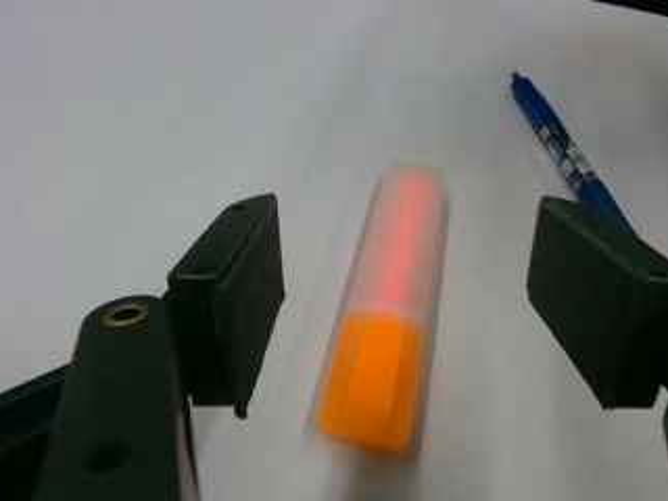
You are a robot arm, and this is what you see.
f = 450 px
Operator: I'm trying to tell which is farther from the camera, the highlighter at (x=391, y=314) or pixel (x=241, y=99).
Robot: Probably pixel (x=241, y=99).
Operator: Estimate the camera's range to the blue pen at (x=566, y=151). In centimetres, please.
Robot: The camera is 20.6 centimetres from the blue pen at (x=566, y=151).
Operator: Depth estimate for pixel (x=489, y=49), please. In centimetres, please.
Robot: 28.7 centimetres from the camera.
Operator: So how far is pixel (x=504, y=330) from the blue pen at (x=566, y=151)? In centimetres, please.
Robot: It's about 10.4 centimetres.
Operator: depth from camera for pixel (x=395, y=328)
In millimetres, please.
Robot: Around 139 millimetres.
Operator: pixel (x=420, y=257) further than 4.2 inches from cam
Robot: yes
